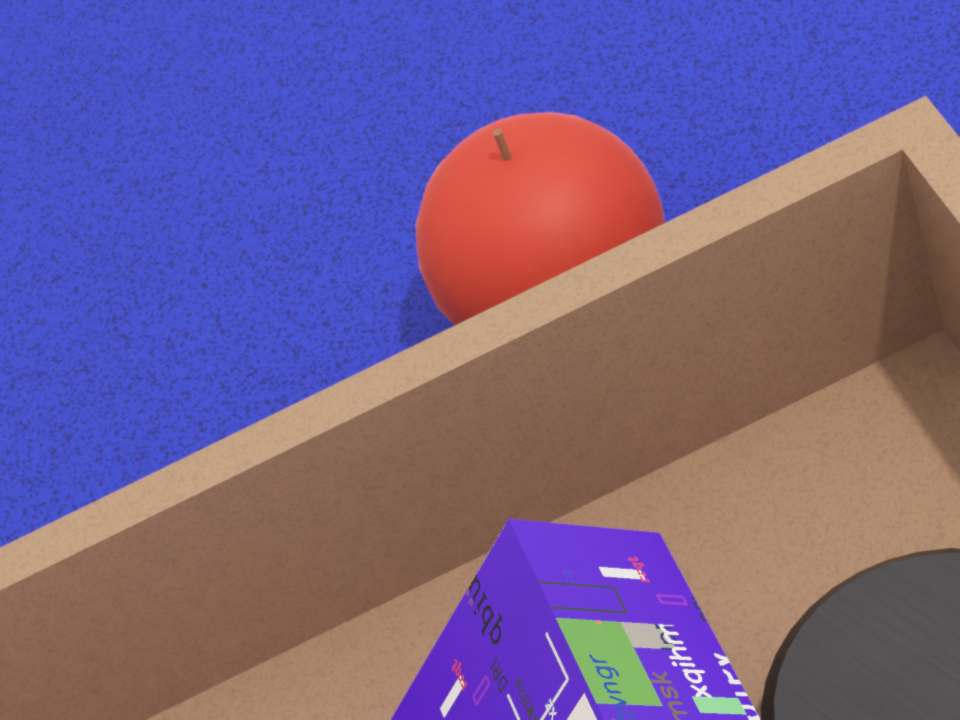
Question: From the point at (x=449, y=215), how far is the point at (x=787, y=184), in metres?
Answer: approx. 0.100 m

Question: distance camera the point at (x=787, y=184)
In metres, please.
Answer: approx. 0.562 m

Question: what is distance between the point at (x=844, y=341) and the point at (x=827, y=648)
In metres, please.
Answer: approx. 0.111 m

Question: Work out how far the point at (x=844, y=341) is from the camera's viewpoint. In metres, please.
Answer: approx. 0.599 m

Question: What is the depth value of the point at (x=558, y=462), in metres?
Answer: approx. 0.594 m

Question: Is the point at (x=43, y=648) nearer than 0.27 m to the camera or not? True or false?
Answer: false

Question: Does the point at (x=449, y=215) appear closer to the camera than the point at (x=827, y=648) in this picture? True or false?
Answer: false

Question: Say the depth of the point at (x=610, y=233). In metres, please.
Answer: approx. 0.606 m

